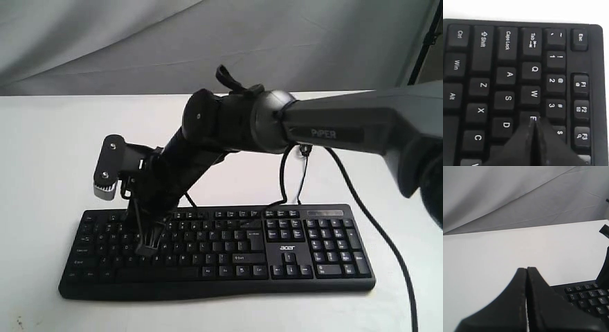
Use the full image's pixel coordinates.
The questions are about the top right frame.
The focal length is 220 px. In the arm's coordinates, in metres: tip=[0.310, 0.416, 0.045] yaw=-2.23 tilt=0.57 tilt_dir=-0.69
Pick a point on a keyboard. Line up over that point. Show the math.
Keyboard: at (507, 74)
Spot straight below the gripper: (530, 141)
Offset right in the picture ≈ -0.018 m
Offset up in the picture ≈ 0.048 m
Picture right, in the arm's axes = (cos(yaw), sin(yaw)) = (cos(-2.23), sin(-2.23)) = (-0.612, -0.790)
Picture up, in the arm's axes = (-sin(yaw), cos(yaw)) = (0.790, -0.612)
Move = offset right × picture right + offset up × picture up = -0.018 × (-0.612, -0.790) + 0.048 × (0.790, -0.612) = (0.049, -0.015) m
Target = tip + move = (0.310, 0.416) + (0.049, -0.015) = (0.359, 0.401) m
Length of the move = √(0.049² + (-0.015)²) = 0.051 m
Already lined up (within 0.02 m)? 0.051 ≥ 0.02, so no
